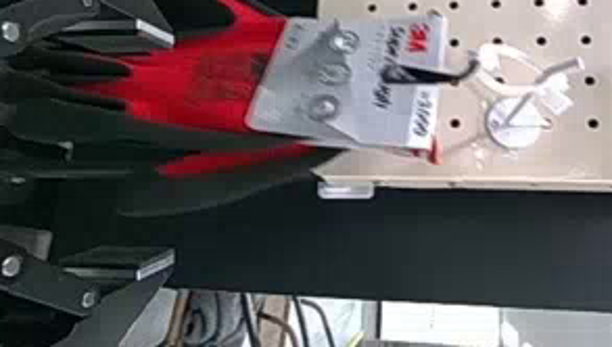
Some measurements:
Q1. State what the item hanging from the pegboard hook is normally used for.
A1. It is normally worn to protect the hands during work.

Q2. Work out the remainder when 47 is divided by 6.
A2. It is 5.

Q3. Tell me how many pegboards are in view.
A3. Just one.

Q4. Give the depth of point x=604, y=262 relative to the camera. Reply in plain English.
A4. That's 12 in.

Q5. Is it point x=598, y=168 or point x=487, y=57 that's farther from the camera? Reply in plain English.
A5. point x=598, y=168

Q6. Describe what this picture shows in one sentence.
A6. A sideways view shows red and black work gloves with a grey tag hanging by a pegboard, with dark gripper fingers at the left edge and some cables below.

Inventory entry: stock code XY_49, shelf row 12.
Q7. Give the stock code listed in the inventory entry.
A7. The stock code listed is XY_49.

